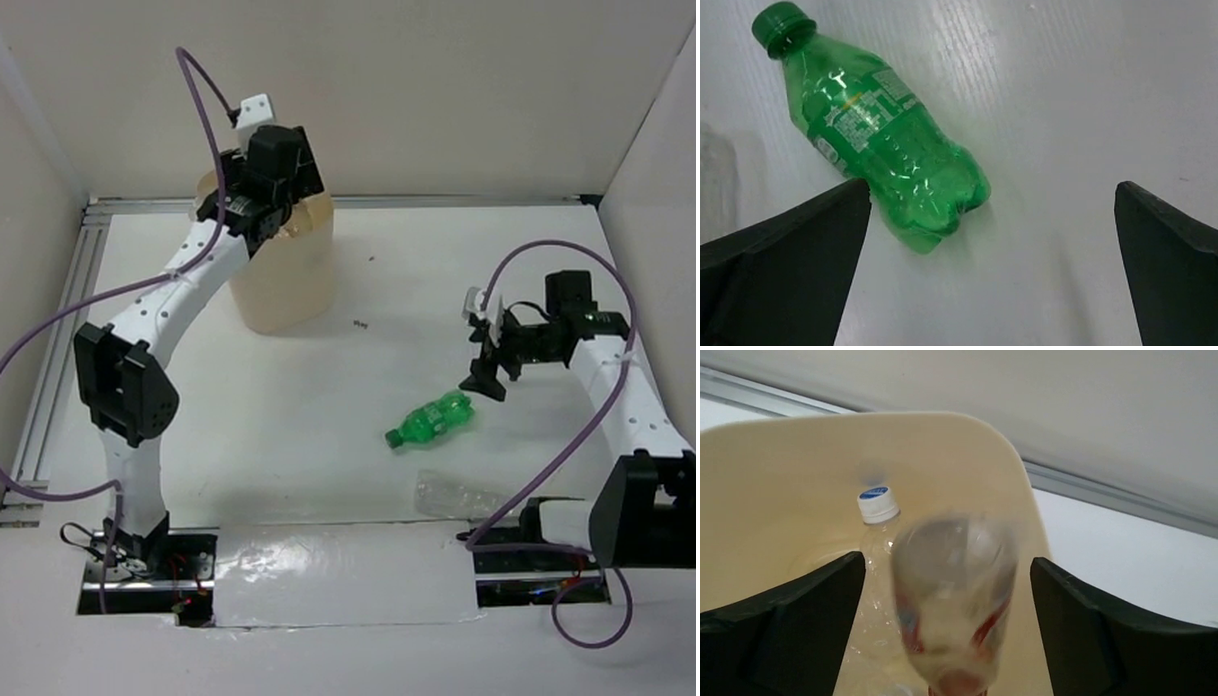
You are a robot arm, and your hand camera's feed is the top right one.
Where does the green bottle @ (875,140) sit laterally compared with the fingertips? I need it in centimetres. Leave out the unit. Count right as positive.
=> -6.2
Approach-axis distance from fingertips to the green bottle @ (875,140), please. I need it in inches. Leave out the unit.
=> 2.4
